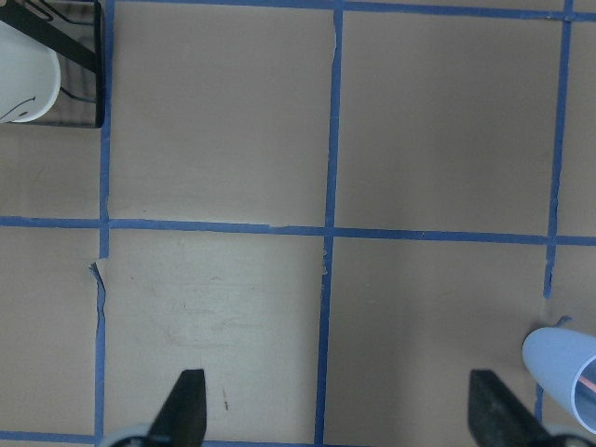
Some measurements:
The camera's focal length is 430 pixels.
Prompt: Along the gripper's pointing direction, how far is the fingertip plane from the cup at pixel 30,74? Tell me briefly.
Response: Estimated 204 mm.

Prompt: How far do I shift left or right to line up with the cup at pixel 30,74? Tell me briefly.
Response: Should be 232 mm left.

